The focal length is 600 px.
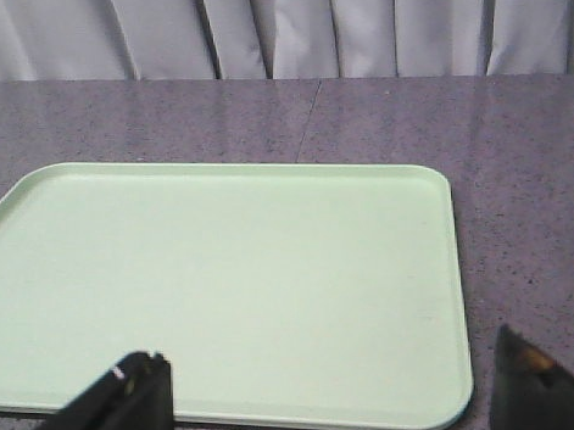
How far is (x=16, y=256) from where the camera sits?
0.469m

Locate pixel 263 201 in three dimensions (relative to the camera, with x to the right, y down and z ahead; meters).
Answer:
(-0.019, -0.011, 0.499)

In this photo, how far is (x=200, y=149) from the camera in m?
0.594

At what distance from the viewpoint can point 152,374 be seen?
0.105m

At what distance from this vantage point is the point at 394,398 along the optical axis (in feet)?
1.079

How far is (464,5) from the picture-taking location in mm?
658

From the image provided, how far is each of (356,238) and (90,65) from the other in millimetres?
483

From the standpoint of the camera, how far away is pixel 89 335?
0.392 metres

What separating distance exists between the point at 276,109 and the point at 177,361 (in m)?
0.357

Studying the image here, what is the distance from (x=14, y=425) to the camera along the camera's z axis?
0.344 metres

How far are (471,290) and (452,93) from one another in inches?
12.72

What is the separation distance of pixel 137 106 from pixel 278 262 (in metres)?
0.341

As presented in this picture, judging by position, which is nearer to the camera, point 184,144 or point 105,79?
point 184,144

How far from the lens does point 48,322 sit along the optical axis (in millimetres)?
406

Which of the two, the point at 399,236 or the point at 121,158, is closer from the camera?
the point at 399,236

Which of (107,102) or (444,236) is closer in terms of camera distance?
(444,236)

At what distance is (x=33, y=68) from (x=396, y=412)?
670 millimetres

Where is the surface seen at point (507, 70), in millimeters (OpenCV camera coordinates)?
(253, -166, 684)

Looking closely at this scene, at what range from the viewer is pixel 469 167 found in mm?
526

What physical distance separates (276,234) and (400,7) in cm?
34.6

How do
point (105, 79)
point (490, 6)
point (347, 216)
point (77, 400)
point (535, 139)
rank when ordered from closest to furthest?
1. point (77, 400)
2. point (347, 216)
3. point (535, 139)
4. point (490, 6)
5. point (105, 79)

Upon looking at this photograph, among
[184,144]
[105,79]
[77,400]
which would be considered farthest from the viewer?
[105,79]

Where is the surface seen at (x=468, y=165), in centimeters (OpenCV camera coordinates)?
(16.2, -4.5, 53.0)
